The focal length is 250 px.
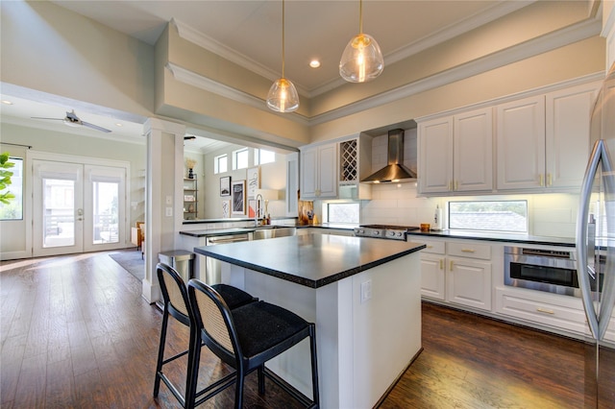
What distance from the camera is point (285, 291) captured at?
1628mm

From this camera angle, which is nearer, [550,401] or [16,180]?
[550,401]

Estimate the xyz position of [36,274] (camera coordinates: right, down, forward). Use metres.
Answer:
(-4.97, 1.28, 4.55)

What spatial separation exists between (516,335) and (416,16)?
11.5ft

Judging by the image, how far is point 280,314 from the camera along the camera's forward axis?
1.34 m

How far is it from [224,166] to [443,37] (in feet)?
22.4

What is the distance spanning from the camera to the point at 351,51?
1.81 meters

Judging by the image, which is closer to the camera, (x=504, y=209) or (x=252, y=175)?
(x=504, y=209)

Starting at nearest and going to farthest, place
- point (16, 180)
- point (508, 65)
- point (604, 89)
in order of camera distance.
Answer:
point (604, 89), point (508, 65), point (16, 180)

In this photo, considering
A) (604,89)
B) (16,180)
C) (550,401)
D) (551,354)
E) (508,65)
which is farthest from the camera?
(16,180)

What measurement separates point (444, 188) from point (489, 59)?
154 centimetres

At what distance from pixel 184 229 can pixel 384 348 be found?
3050mm

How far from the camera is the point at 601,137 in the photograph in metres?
1.25

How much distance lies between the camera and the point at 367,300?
57.1 inches

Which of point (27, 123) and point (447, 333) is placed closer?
point (447, 333)

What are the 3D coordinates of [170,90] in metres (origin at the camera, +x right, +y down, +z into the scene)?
(-1.66, -1.38, 3.02)

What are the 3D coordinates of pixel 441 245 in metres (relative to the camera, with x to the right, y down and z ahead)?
(1.61, 0.49, 2.99)

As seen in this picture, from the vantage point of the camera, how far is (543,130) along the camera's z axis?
2.58 m

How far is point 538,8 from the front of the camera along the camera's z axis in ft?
8.28

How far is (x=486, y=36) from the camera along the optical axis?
283 cm

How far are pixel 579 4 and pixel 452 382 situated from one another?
138 inches

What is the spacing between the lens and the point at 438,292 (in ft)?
9.94

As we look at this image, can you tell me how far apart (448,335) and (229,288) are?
2.11 metres
